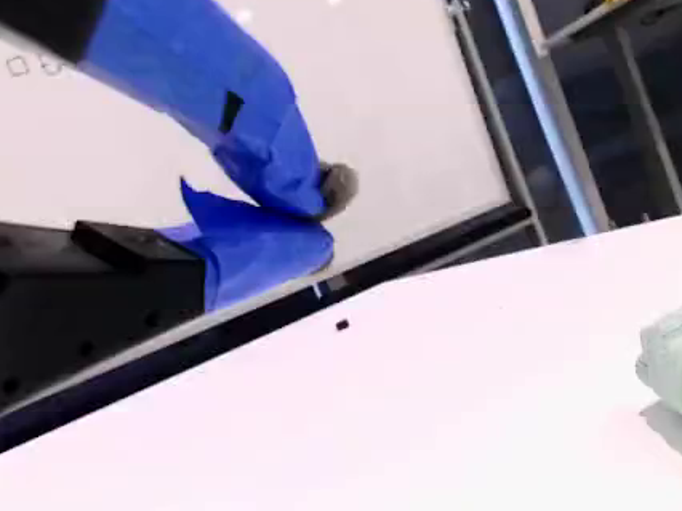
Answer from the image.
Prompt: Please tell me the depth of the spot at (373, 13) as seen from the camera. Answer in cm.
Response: Approximately 128.4 centimetres.

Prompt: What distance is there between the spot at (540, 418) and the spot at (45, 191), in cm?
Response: Around 91.7 centimetres.

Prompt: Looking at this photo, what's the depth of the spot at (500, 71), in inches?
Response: 77.1 inches from the camera.

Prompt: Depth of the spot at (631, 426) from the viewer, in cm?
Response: The camera is 23.9 centimetres from the spot at (631, 426).

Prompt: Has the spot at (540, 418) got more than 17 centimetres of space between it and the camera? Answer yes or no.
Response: yes

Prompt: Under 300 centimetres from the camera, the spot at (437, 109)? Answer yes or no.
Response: yes

